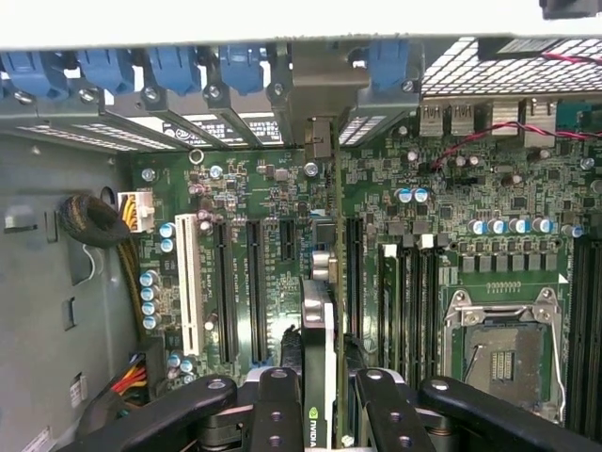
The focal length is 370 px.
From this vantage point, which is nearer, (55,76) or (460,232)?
(55,76)

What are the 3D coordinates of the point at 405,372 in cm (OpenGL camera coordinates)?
(6.8, -9.2, -23.8)

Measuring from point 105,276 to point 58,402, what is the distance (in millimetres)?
67

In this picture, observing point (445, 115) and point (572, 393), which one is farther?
point (572, 393)

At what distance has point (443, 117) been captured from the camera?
214mm

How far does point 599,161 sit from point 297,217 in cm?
19.0

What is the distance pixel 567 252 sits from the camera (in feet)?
0.760

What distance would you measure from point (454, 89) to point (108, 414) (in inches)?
9.27

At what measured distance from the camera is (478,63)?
0.464 ft

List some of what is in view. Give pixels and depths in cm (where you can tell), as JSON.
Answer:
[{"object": "gpu", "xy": [318, 314]}, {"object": "board", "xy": [245, 188], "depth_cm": 22.8}, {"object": "blue latches", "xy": [174, 66], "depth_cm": 10.3}]

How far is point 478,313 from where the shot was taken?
9.20 inches

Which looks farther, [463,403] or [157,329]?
[157,329]

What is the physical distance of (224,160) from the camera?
22.7cm

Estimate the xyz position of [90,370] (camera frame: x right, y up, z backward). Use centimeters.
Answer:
(-10.9, -7.3, -19.1)

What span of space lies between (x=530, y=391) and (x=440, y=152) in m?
0.167

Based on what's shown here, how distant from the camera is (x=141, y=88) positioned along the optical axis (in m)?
0.115

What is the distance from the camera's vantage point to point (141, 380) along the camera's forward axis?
0.698ft

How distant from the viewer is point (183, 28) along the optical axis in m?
0.077
